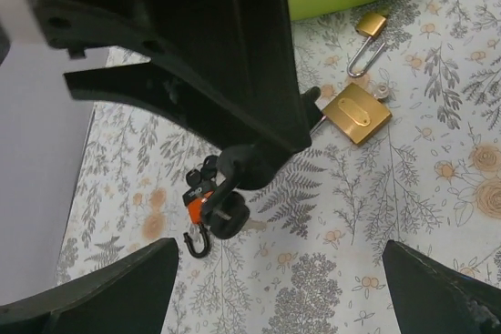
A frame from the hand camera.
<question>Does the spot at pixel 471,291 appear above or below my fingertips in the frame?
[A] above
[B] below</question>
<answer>[B] below</answer>
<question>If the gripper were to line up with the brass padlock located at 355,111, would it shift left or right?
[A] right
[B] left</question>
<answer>[A] right</answer>
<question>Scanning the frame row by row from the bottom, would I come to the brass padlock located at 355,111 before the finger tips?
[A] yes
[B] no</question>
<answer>[B] no</answer>
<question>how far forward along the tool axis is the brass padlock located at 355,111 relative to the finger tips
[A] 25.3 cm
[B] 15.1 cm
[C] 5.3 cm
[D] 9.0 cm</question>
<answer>[A] 25.3 cm</answer>
